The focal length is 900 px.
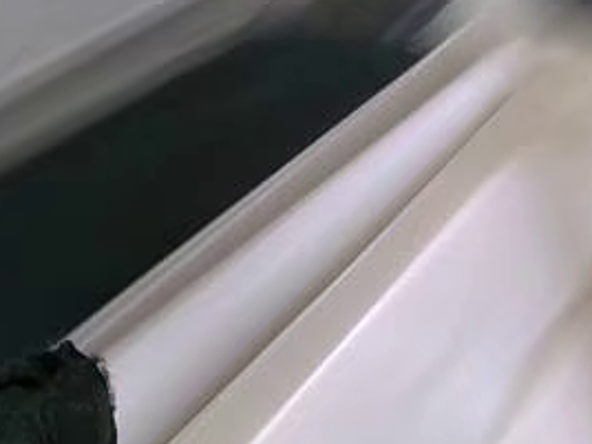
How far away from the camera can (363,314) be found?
342mm

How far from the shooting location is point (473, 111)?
1.484ft

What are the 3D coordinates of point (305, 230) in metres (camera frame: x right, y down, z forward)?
(0.004, 0.004, 0.352)

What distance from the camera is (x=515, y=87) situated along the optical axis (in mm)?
471

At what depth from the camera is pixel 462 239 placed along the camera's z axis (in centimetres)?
39.1

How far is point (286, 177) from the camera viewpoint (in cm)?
37.6

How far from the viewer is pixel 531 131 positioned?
449 millimetres

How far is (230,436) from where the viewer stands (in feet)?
0.947

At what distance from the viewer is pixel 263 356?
1.028ft

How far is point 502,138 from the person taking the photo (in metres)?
0.447
